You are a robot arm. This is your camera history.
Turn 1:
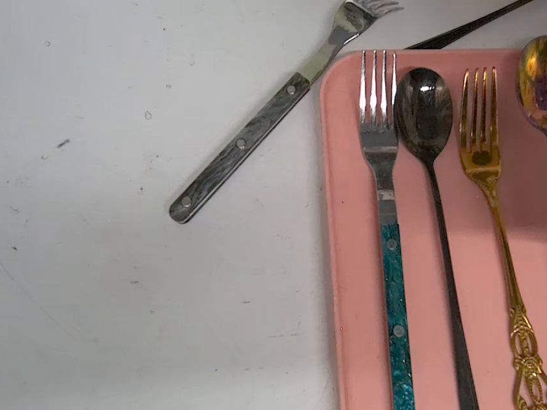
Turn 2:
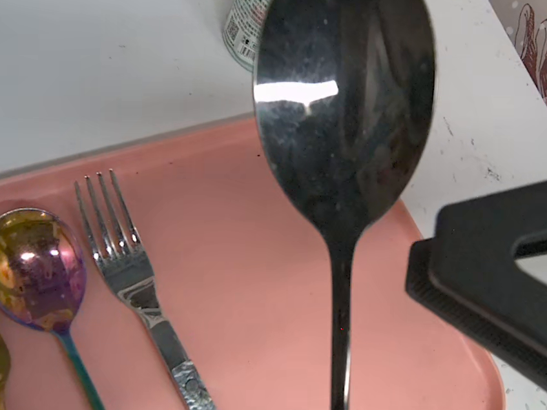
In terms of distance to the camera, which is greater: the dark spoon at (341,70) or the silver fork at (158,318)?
the silver fork
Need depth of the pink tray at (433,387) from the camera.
29.3 centimeters
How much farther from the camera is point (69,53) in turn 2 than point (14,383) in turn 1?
5.1 centimeters
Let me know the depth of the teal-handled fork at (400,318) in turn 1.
23.2 centimeters
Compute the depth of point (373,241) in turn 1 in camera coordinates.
25.5 centimeters
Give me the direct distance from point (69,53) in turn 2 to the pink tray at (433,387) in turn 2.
31.6 centimeters
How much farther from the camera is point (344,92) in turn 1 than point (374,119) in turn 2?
19.9 centimeters
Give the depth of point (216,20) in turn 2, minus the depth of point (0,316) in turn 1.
10.0 centimeters
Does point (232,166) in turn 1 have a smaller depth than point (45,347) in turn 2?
no
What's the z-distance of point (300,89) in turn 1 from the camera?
28.0 centimeters
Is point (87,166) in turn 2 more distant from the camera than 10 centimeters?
yes
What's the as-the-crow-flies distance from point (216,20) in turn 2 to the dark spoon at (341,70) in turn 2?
29.3 centimeters
